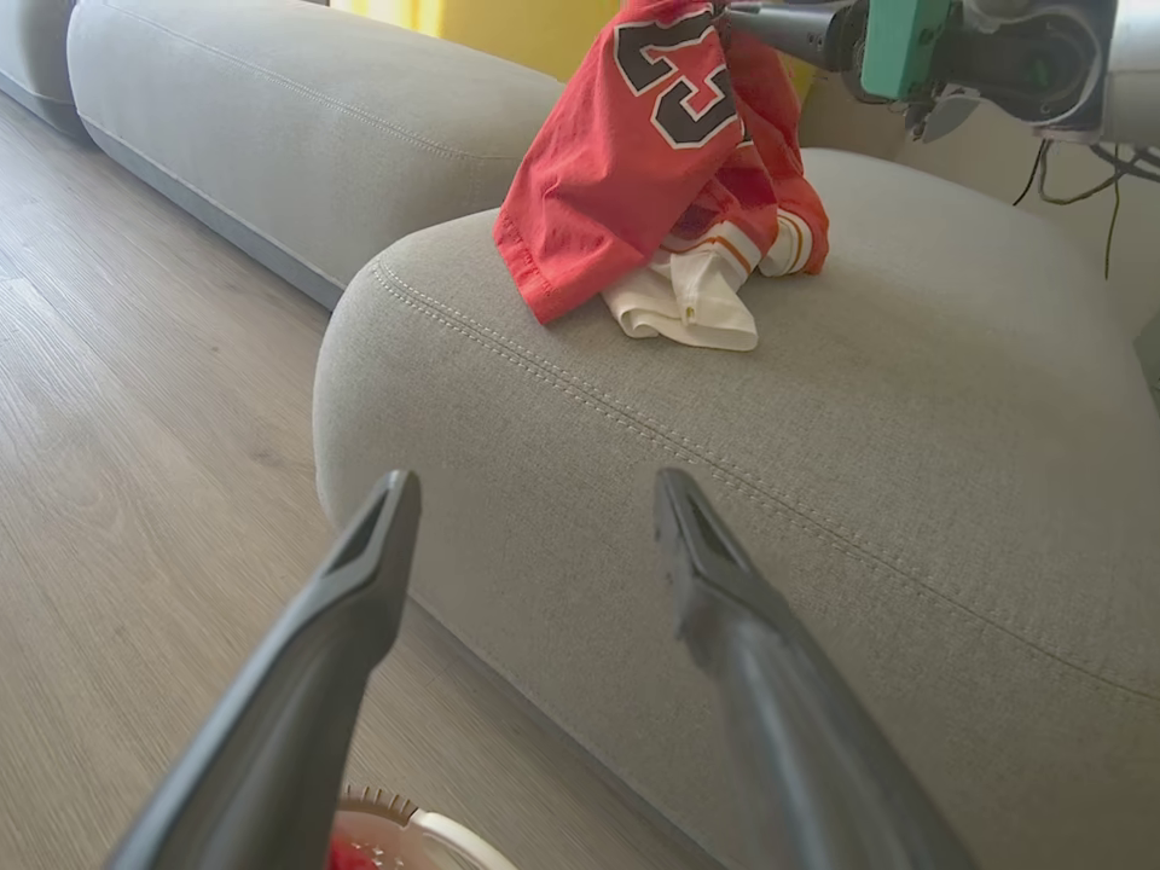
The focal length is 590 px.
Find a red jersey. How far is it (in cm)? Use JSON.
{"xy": [654, 158], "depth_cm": 34.0}
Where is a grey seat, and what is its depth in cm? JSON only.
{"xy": [811, 423], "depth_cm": 32.0}
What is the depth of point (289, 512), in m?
0.642
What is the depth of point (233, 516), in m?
0.624
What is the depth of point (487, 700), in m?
0.532
